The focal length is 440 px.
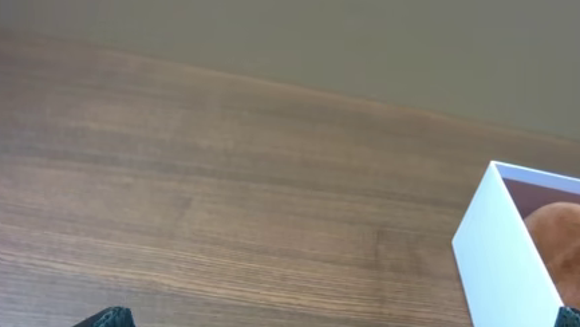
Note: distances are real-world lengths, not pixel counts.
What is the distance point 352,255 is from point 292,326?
8.8 centimetres

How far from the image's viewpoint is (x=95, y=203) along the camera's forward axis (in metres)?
0.37

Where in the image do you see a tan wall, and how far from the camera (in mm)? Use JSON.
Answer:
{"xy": [452, 0], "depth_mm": 545}

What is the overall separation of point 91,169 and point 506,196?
34.2 cm

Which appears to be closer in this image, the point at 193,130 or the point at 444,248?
the point at 444,248

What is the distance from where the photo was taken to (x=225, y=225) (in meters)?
0.36

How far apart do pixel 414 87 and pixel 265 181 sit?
0.994 ft

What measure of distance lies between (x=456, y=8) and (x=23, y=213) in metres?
0.52

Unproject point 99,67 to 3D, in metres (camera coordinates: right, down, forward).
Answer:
(-0.230, -0.117, 0.566)

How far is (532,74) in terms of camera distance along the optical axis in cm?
58.1

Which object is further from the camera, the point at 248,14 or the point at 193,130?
the point at 248,14

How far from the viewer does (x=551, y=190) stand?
1.097 feet

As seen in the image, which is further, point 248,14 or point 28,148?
point 248,14

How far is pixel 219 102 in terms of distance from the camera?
1.772 feet

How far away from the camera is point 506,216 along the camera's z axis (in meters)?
0.29

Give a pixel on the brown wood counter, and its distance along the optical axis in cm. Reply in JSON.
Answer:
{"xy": [184, 228], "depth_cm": 35.4}

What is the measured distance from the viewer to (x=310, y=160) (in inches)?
18.30

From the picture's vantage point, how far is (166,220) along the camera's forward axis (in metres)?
0.36

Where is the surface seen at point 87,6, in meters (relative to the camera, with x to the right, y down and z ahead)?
(-0.258, -0.203, 0.601)
